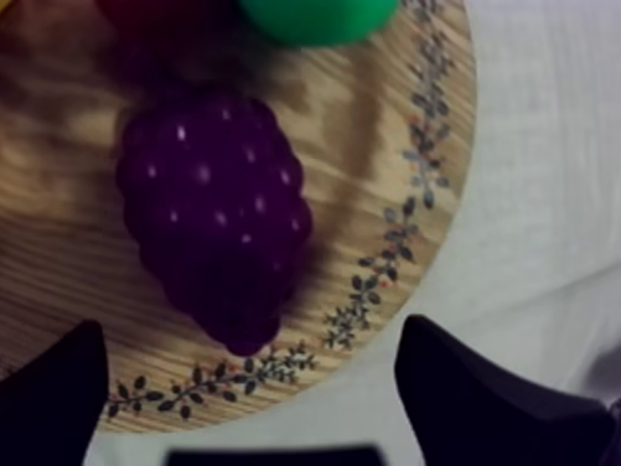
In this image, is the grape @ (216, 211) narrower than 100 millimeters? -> yes
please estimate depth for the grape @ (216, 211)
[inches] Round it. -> I'd estimate 6 inches.
